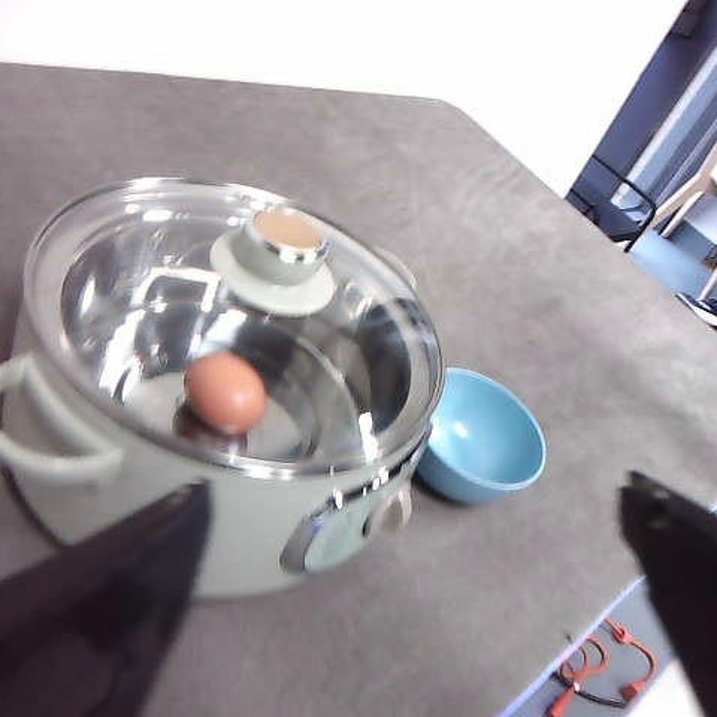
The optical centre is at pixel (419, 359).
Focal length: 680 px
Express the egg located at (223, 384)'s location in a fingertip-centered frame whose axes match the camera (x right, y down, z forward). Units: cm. (-11.8, -1.2, 27.6)
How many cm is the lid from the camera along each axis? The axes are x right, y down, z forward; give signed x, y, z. (-16.8, -5.4, 43.7)
